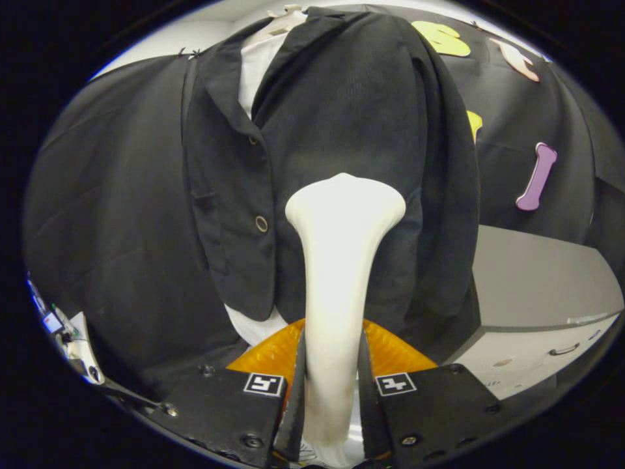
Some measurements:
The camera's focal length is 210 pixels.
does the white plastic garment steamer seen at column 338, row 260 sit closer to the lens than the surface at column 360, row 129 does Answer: Yep.
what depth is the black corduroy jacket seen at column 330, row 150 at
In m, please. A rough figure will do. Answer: About 0.19 m.
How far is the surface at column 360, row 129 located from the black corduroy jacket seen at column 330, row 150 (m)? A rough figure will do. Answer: About 0.04 m.
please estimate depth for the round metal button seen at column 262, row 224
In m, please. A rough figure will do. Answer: About 0.25 m.
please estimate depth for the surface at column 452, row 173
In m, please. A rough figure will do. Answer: About 0.17 m.
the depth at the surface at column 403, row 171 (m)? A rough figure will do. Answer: About 0.18 m.
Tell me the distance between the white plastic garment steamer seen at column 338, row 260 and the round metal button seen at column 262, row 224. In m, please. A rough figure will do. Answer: About 0.15 m.
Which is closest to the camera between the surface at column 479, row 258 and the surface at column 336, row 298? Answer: The surface at column 336, row 298.
